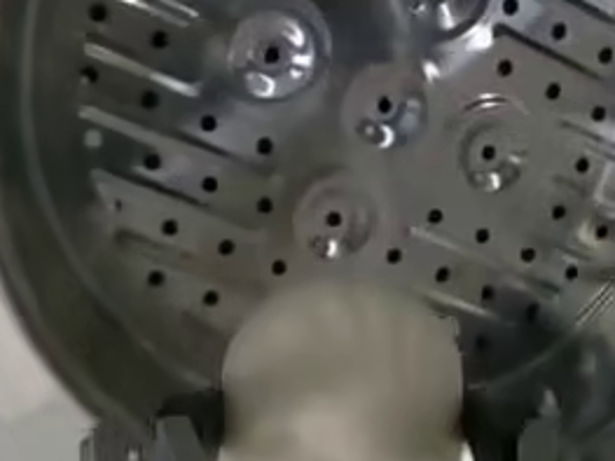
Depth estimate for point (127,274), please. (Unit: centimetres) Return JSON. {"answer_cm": 32.1}
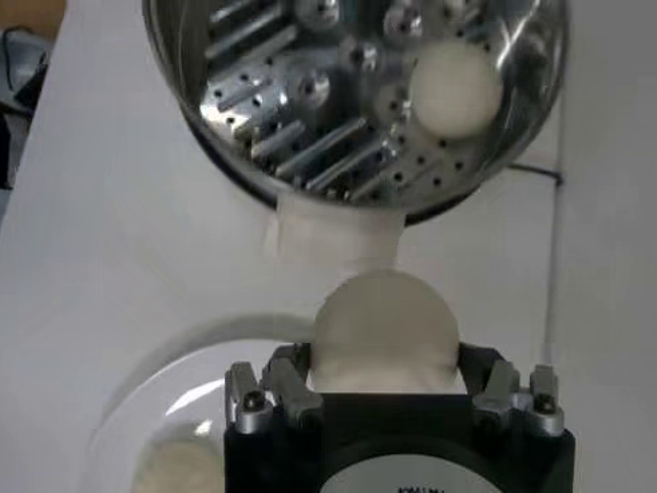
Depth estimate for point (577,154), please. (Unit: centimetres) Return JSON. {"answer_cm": 51.0}
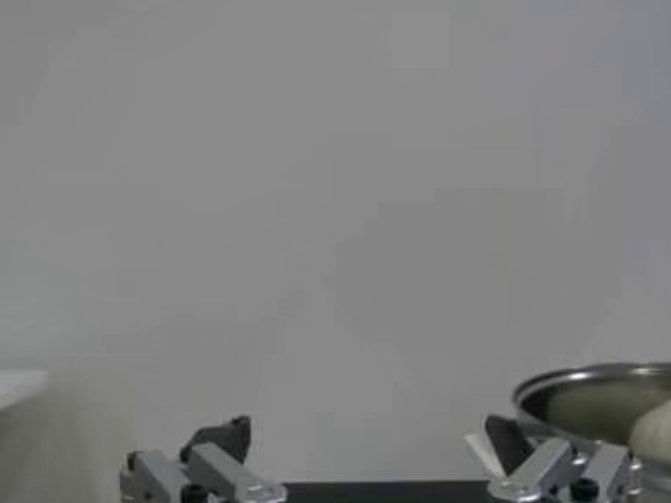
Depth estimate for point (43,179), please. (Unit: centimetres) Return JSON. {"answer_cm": 68.3}
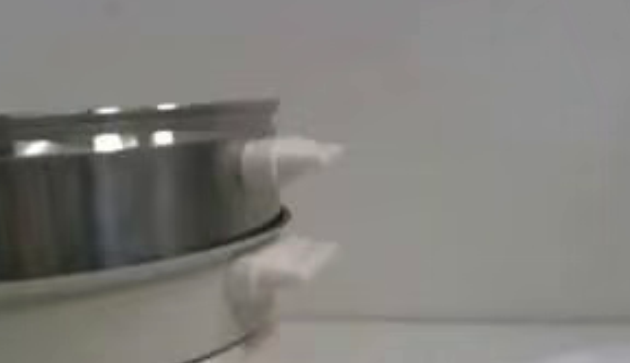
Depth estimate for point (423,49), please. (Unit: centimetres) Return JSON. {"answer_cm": 65.8}
